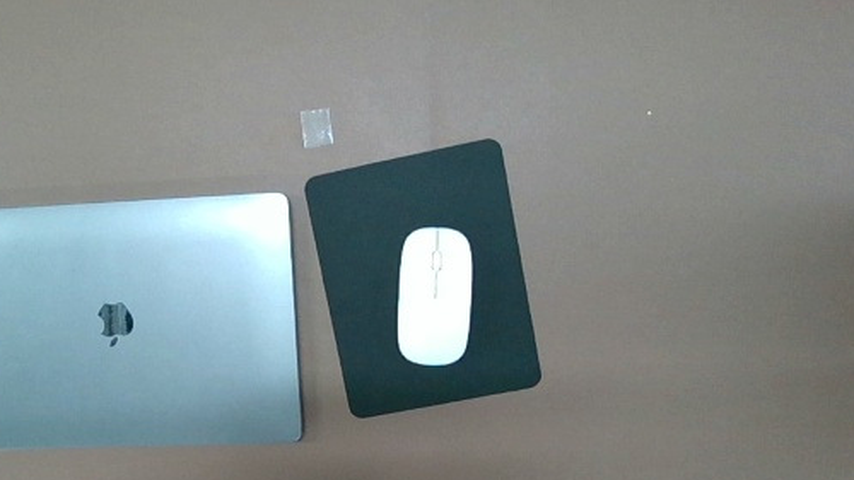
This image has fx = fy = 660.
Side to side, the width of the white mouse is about 6 cm.
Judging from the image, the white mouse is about 11 cm long.
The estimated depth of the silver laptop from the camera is 56 cm.
